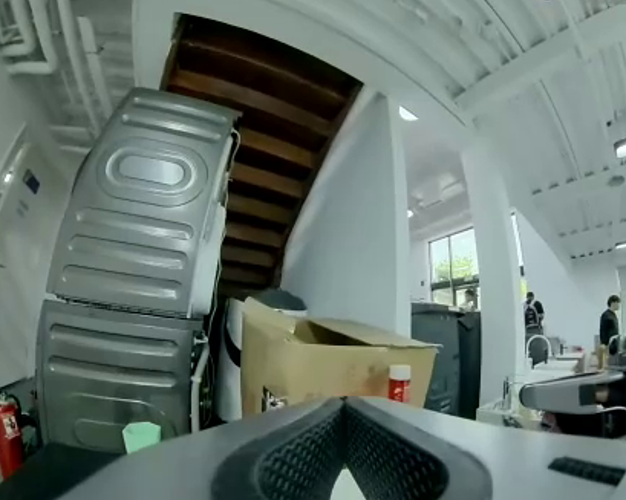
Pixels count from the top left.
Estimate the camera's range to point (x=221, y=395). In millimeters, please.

Roughly 1144 mm.

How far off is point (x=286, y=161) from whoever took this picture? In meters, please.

Approximately 1.783 m.

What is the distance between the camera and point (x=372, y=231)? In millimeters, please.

Point (x=372, y=231) sits about 1266 mm away.

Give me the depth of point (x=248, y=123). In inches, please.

Depth: 63.7 in.

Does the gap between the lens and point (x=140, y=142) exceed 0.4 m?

Yep.

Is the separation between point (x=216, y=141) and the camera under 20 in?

Nope.

